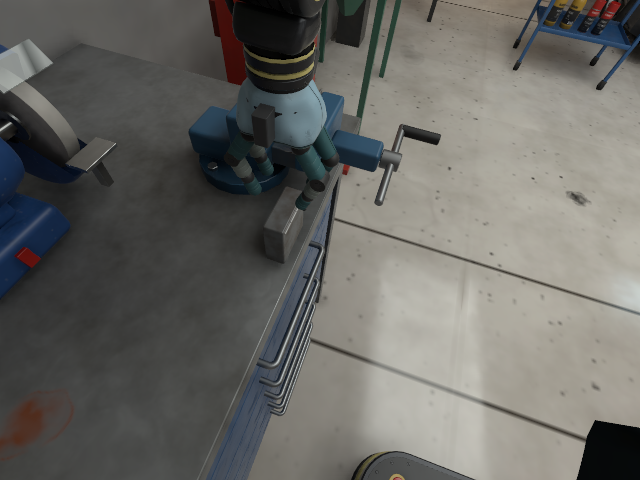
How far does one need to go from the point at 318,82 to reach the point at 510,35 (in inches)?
80.11

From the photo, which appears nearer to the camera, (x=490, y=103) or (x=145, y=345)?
(x=145, y=345)

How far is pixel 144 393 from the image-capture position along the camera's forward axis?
38.2 centimetres

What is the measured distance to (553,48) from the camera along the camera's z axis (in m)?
2.98

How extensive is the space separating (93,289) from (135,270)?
0.181ft

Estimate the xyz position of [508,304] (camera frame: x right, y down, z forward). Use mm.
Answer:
(845, 289, 1492)

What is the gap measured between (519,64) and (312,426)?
3.00 m

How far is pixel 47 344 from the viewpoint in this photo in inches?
15.93

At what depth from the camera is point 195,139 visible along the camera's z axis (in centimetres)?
54.3

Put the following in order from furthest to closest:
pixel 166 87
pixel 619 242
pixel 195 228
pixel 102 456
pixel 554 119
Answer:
pixel 554 119 > pixel 619 242 > pixel 166 87 > pixel 195 228 > pixel 102 456

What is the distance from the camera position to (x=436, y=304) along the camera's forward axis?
146.6 centimetres

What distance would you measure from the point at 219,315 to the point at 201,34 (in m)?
1.18

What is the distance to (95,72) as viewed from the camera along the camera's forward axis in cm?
73.2

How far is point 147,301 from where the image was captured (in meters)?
0.45

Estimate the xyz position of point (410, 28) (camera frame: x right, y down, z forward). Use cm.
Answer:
(81.6, -190.8, 300.3)

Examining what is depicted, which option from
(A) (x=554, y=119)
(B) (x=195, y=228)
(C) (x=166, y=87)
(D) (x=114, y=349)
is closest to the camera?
(D) (x=114, y=349)

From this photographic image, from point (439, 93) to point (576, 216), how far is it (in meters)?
1.24

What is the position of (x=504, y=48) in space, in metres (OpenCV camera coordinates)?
(1.614, -1.675, 2.912)

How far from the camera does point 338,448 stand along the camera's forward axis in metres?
1.13

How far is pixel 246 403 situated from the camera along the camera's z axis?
1.893ft

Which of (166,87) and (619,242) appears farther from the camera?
(619,242)

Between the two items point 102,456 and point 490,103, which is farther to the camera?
point 490,103

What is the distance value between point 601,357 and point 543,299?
0.972 feet
